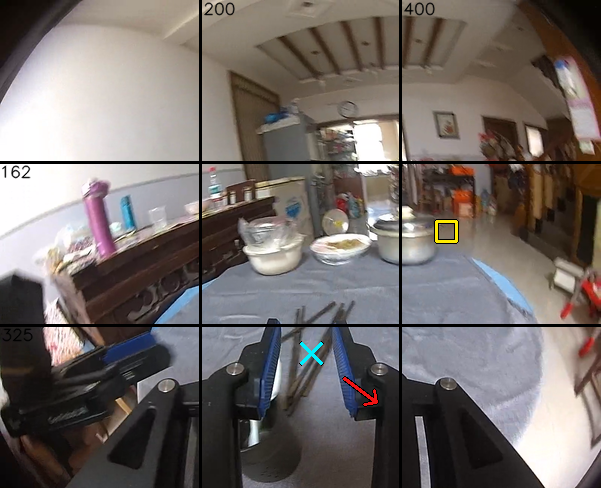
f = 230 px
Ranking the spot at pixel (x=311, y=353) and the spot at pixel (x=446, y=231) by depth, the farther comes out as the spot at pixel (x=446, y=231).
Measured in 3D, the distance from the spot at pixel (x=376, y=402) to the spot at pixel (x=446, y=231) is 3.28 m.
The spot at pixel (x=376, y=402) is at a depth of 0.07 m.
